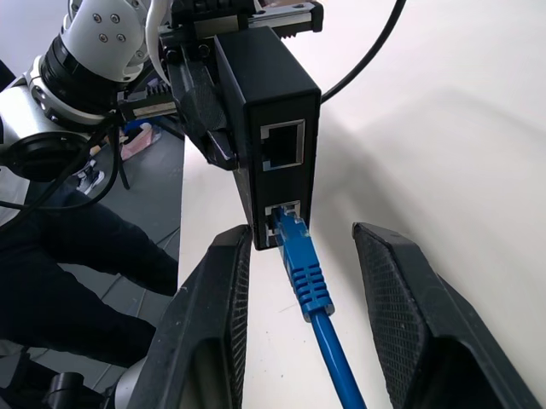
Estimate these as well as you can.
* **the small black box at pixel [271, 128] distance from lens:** 9 cm
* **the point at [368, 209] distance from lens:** 23 cm
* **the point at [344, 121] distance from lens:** 31 cm
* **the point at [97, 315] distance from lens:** 79 cm
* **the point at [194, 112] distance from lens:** 11 cm
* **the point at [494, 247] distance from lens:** 18 cm
